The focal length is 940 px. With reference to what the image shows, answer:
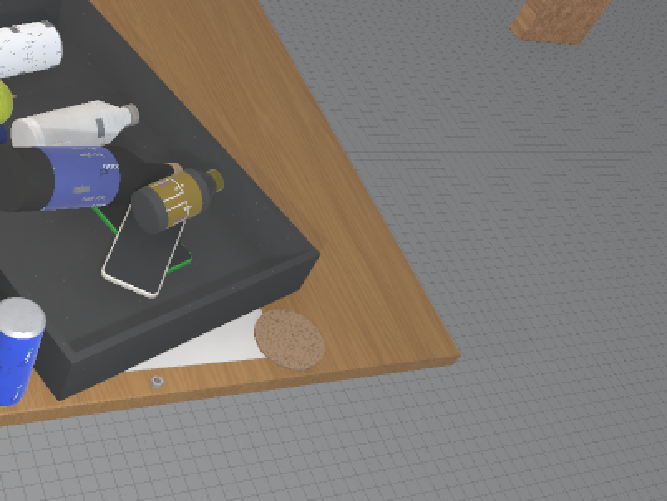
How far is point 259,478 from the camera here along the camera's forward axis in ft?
5.986

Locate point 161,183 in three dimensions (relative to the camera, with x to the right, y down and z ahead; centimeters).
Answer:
(-22.1, -8.7, 120.1)

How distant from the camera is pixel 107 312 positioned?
1.125m

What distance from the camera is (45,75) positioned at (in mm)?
1375

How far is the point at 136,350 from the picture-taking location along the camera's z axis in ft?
3.479

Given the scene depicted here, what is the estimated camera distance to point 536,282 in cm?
263.7

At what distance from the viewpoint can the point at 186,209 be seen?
3.965 ft

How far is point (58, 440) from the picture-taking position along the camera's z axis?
1692mm

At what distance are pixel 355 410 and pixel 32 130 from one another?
3.563ft

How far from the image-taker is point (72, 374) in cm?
98.4

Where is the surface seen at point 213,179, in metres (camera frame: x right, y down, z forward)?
(-0.161, -0.094, 1.251)

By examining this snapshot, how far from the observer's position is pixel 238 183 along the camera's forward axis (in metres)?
1.299

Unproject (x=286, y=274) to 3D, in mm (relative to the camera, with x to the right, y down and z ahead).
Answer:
(-62, 31, 1215)
